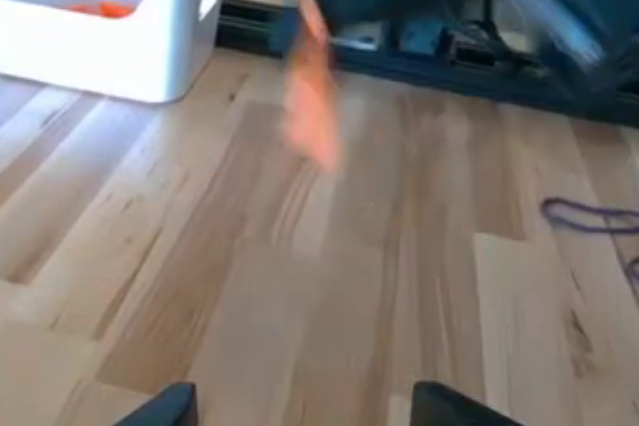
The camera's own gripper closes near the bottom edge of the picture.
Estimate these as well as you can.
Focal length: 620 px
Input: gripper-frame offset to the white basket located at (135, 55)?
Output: left: 9 cm, up: 7 cm, forward: 35 cm
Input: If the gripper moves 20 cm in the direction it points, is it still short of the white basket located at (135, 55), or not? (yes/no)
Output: yes
